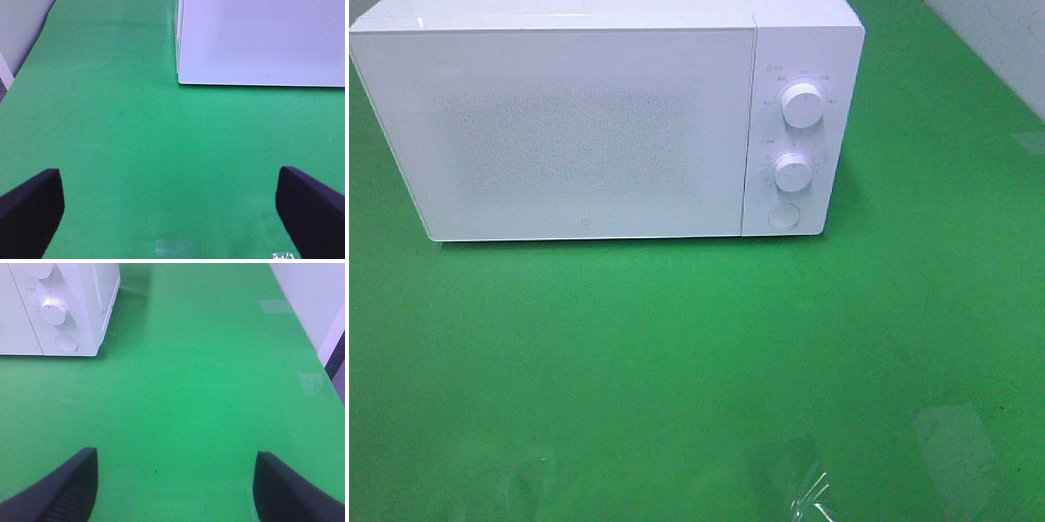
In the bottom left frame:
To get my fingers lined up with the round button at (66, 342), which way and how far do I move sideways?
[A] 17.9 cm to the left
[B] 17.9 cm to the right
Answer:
[A] 17.9 cm to the left
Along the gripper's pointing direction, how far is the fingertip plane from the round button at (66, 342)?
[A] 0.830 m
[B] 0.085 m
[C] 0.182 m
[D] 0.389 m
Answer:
[D] 0.389 m
